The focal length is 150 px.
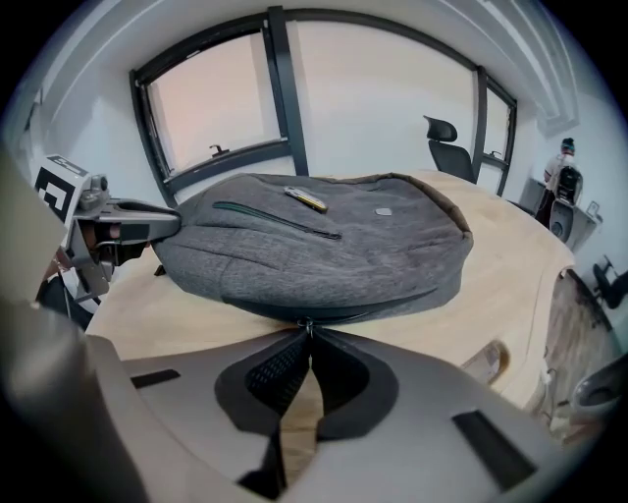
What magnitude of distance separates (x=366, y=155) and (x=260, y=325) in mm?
1038

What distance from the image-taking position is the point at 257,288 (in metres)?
0.097

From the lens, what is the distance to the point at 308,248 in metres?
0.133

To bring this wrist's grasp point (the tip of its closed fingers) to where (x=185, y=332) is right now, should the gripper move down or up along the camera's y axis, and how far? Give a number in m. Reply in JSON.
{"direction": "down", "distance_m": 0.035}

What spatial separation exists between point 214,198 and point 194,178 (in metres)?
0.892

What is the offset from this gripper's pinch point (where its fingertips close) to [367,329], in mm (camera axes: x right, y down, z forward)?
(53, 12, 10)

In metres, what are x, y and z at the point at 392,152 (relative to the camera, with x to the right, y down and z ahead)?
(0.516, -0.668, 0.803)

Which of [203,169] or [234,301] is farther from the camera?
[203,169]

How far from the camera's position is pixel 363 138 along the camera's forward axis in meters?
0.741

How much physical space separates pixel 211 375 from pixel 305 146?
96.3 cm

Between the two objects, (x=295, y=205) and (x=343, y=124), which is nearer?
(x=295, y=205)

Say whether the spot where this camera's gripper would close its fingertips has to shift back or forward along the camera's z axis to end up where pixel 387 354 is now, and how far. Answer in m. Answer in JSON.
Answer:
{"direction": "back", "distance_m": 0.049}

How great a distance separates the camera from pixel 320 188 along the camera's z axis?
0.293 metres

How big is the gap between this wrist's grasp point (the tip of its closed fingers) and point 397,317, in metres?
0.084

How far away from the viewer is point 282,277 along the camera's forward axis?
101 millimetres

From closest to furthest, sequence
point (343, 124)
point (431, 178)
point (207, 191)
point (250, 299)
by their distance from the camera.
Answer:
point (250, 299) → point (207, 191) → point (431, 178) → point (343, 124)

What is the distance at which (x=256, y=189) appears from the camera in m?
0.194

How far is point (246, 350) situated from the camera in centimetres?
6.3

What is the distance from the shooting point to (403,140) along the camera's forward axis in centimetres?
75.7

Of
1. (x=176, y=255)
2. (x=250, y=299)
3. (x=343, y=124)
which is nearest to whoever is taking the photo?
(x=250, y=299)

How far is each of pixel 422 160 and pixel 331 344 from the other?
132.6cm

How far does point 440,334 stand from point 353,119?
3.399ft

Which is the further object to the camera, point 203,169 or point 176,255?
point 203,169

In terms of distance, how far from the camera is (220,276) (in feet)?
0.346

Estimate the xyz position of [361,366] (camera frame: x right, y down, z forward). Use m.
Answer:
(0.021, 0.050, 0.054)

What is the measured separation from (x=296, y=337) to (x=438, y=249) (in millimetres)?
152

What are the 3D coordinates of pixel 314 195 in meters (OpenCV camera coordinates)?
(0.001, -0.108, 0.265)
